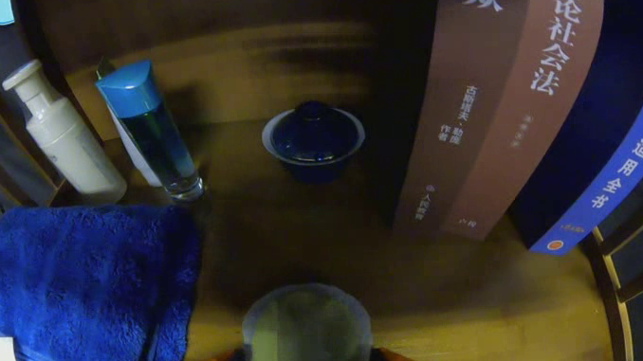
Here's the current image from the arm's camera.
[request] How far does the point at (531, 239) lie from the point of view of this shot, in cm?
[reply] The depth is 19.5 cm.
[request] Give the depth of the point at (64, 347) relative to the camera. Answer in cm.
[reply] Maybe 9.5 cm.
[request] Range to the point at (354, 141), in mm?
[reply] That's 222 mm.
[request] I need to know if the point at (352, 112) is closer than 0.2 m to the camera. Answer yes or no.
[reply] No.
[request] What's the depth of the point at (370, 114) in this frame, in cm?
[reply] Roughly 31.0 cm from the viewpoint.
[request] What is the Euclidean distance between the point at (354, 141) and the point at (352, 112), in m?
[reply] Roughly 0.099 m.
